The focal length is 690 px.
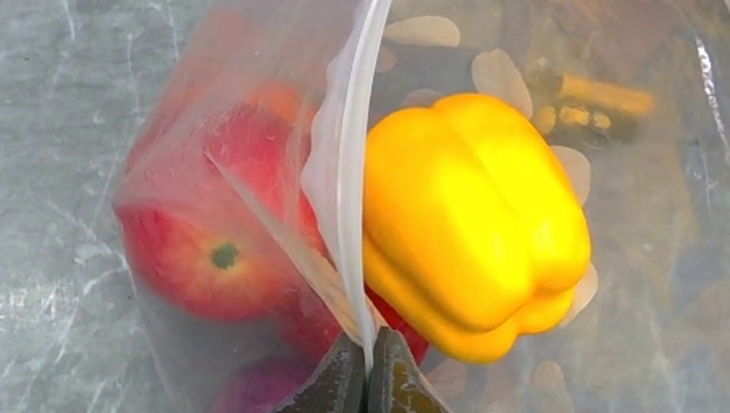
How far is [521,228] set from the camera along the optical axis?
21.5 cm

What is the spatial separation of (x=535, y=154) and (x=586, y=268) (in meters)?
0.041

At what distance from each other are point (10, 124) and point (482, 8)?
0.223 m

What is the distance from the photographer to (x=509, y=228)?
0.699 ft

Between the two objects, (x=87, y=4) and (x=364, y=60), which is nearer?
(x=364, y=60)

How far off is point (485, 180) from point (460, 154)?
0.012 meters

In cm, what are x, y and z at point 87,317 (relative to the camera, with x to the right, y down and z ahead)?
(-12.3, 5.0, 31.2)

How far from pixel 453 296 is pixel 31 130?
0.217 metres

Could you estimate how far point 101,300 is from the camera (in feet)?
1.036

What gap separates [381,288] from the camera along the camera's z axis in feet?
0.760

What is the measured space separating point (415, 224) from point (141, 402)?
0.172m

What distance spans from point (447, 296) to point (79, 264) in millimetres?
184

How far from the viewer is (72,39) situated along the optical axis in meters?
0.339

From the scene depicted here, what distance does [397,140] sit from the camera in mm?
227

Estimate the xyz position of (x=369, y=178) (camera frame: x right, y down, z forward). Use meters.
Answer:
(0.002, -0.009, 0.227)

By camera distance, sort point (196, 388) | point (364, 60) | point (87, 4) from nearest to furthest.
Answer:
point (364, 60) < point (196, 388) < point (87, 4)

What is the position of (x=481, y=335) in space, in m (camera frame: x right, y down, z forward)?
(0.038, 0.042, 0.220)

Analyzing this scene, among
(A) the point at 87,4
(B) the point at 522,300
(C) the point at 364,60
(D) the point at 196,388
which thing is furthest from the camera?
(A) the point at 87,4

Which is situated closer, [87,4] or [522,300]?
[522,300]

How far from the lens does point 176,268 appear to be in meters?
0.234

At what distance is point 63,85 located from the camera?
0.332 meters

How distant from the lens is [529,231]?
0.214 m
